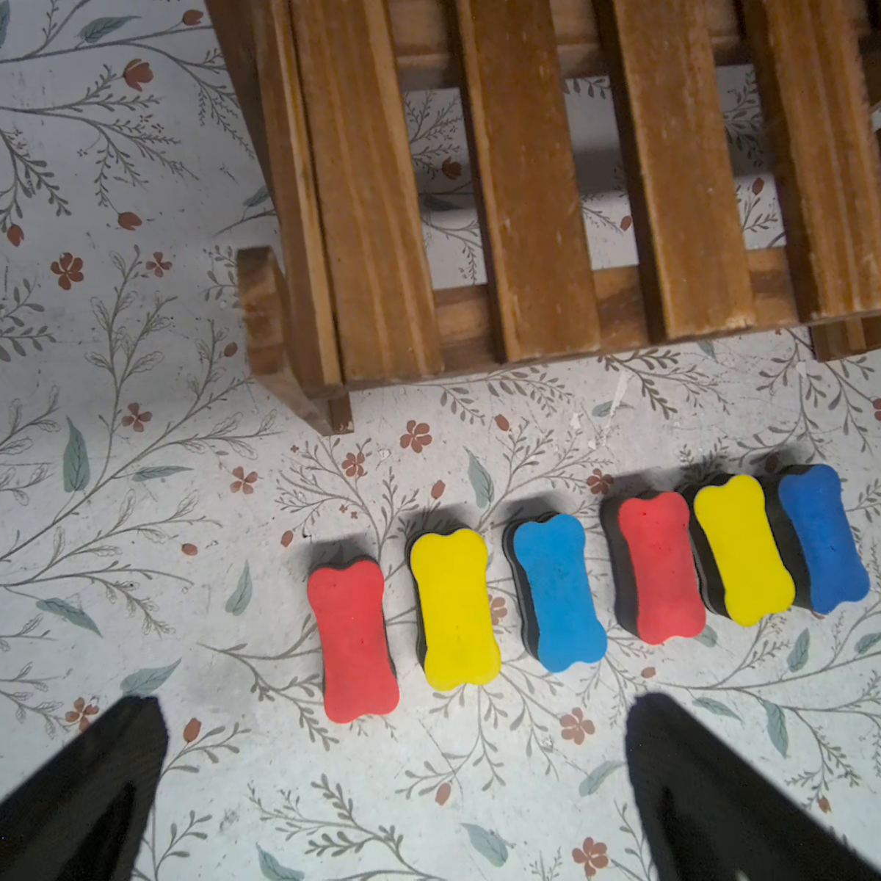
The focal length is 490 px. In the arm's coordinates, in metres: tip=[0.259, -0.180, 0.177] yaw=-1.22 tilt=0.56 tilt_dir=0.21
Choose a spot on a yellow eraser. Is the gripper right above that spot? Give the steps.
Yellow eraser: at (458, 650)
Going straight down, the gripper lands at: (361, 578)
Offset right in the picture: about 0.047 m
Offset up in the picture: about -0.033 m
Picture right, in the arm's axes = (cos(yaw), sin(yaw)) = (cos(-1.22), sin(-1.22)) = (0.344, -0.939)
Picture up, in the arm's axes = (-sin(yaw), cos(yaw)) = (0.939, 0.344)
Move = offset right * picture right + offset up * picture up = 0.047 * (0.344, -0.939) + (-0.033) * (0.939, 0.344) = (-0.015, -0.055) m
New position = tip + move = (0.259, -0.180) + (-0.015, -0.055) = (0.244, -0.235) m
Length of the move = sqrt((-0.015)^2 + (-0.055)^2) = 0.057 m
Lined up (within 0.02 m)? 0.057 >= 0.02, so no
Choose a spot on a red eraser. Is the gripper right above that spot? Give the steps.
Red eraser: at (346, 592)
Going straight down, the gripper lands at: (361, 578)
Offset right in the picture: about -0.007 m
Offset up in the picture: about -0.006 m
Picture right, in the arm's axes = (cos(yaw), sin(yaw)) = (cos(-1.22), sin(-1.22)) = (0.344, -0.939)
Picture up, in the arm's axes = (-sin(yaw), cos(yaw)) = (0.939, 0.344)
Move = offset right * picture right + offset up * picture up = -0.007 * (0.344, -0.939) + (-0.006) * (0.939, 0.344) = (-0.008, 0.005) m
New position = tip + move = (0.259, -0.180) + (-0.008, 0.005) = (0.251, -0.175) m
Length of the move = sqrt((-0.008)^2 + 0.005^2) = 0.009 m
Lined up (within 0.02 m)? 0.009 < 0.02, so yes
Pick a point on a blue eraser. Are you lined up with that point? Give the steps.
Blue eraser: at (566, 637)
Going straight down, the gripper lands at: (361, 578)
Offset right in the picture: about 0.101 m
Offset up in the picture: about -0.030 m
Picture right, in the arm's axes = (cos(yaw), sin(yaw)) = (cos(-1.22), sin(-1.22)) = (0.344, -0.939)
Picture up, in the arm's axes = (-sin(yaw), cos(yaw)) = (0.939, 0.344)
Move = offset right * picture right + offset up * picture up = 0.101 * (0.344, -0.939) + (-0.030) * (0.939, 0.344) = (0.007, -0.105) m
New position = tip + move = (0.259, -0.180) + (0.007, -0.105) = (0.266, -0.285) m
Length of the move = sqrt(0.007^2 + (-0.105)^2) = 0.105 m
Lined up (within 0.02 m)? 0.105 >= 0.02, so no
